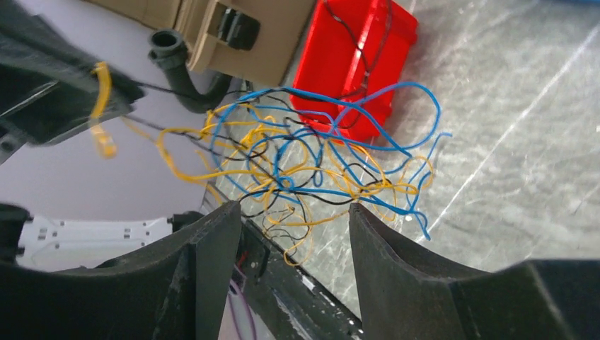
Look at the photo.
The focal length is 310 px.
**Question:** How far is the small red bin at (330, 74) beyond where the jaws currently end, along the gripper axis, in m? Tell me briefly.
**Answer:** 0.30 meters forward.

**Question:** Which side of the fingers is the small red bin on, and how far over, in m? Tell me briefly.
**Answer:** Something like 0.04 meters right.

